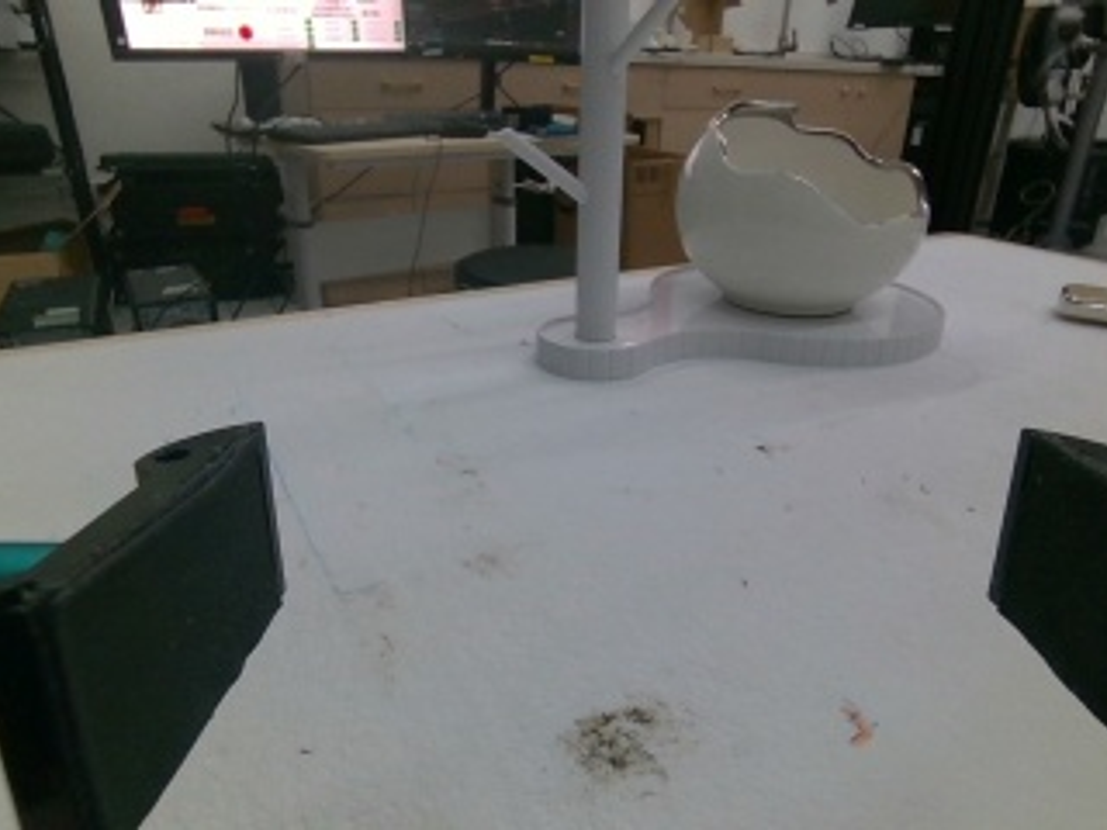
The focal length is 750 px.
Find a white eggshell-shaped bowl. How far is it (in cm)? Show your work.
Pixel: (800, 216)
Opposite edges: (686, 164), (898, 273)
Apparent size = sqrt((898 - 686)**2 + (273 - 164)**2) = 238 px
Actual size ~ 12.5 cm
Distance from the camera = focal length * actual size / apparent size = 750 * 12.5 / 238 = 39.4 cm
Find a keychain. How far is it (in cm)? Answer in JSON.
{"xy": [1098, 302], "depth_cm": 46.3}
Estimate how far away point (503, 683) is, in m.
0.181
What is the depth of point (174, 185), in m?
2.220
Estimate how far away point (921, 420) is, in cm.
32.5
